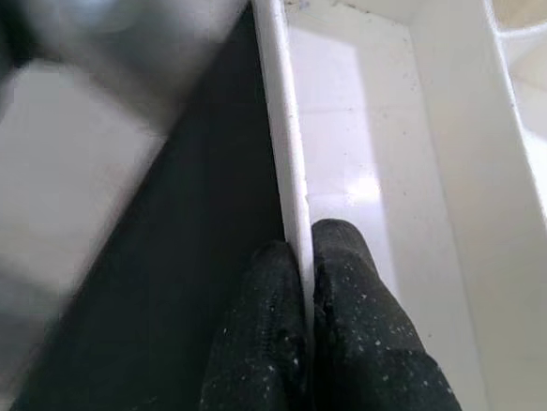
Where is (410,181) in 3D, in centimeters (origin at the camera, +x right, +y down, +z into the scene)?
(5.8, -1.0, 16.3)

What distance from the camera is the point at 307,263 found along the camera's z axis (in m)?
0.074

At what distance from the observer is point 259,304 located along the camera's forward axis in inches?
2.55

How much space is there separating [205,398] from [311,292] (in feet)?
0.086

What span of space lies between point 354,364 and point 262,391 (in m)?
0.014

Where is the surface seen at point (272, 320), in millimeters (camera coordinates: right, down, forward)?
(0, 19, 62)

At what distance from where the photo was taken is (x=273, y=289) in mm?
67

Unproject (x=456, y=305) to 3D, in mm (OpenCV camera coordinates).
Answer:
(73, 40, 152)

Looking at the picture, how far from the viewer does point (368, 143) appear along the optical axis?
16.0 cm

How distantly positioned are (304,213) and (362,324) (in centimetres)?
2.7

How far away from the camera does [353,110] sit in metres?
0.163

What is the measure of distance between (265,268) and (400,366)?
0.028 meters

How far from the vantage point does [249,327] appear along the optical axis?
0.203 ft

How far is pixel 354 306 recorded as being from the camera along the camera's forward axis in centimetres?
6.2

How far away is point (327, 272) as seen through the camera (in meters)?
0.069

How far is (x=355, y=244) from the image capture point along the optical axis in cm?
7.8
